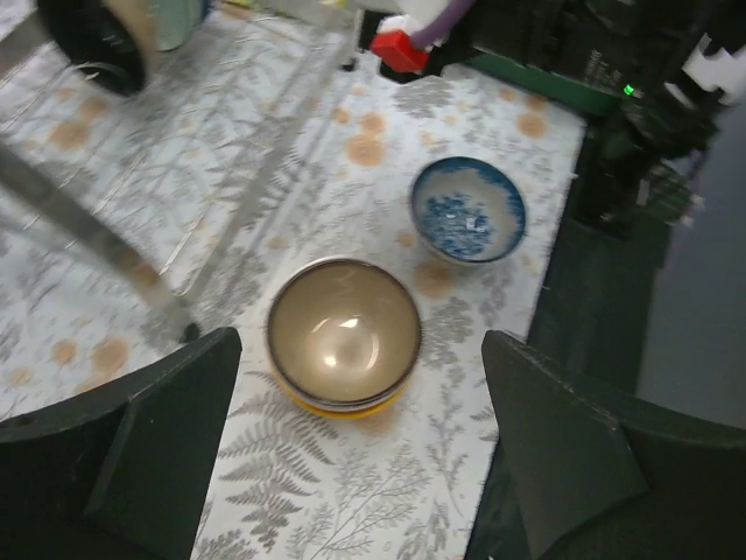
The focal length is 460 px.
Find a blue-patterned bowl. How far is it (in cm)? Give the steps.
Pixel: (467, 207)
Opposite edges: (410, 211), (525, 211)
Size in the image = 525 − 410 = 115 px
True size ≈ 11.5 cm
Distance = focal length × true size / size in the image = 460 × 11.5 / 115 = 46.0 cm
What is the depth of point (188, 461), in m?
0.11
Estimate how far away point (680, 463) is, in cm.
5.6
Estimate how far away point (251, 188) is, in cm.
48.3
